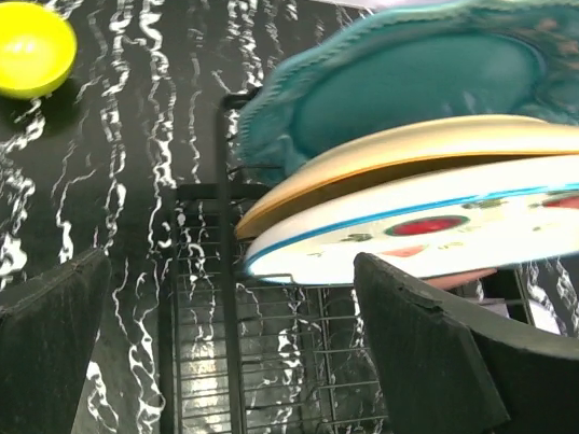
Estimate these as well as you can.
- If the camera panned right, would the cream-orange plate near 444,144's distance from the centre of the view grow?
[1] no
[2] yes
- [1]
- In a horizontally flipped, selfie-style version of this photo, is the teal plate near 490,51 on the left or right?
[1] left
[2] right
- [1]
